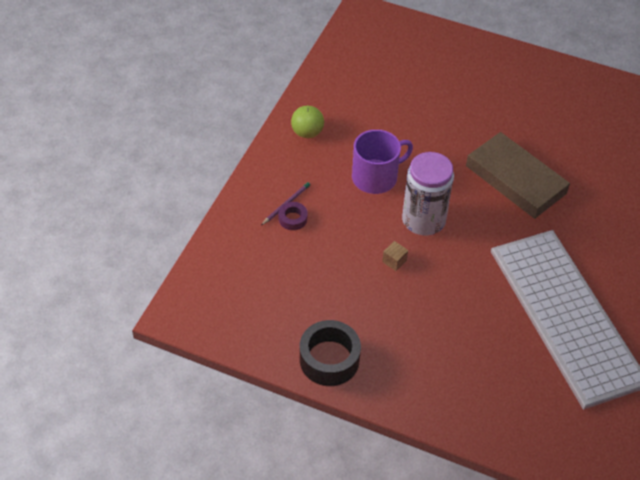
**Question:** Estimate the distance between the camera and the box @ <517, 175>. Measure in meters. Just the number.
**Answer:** 2.13

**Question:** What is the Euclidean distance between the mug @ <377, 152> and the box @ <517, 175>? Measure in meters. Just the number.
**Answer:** 0.28

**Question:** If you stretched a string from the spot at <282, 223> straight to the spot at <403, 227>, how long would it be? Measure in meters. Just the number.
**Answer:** 0.23

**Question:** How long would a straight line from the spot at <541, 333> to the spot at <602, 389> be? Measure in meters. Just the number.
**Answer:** 0.15

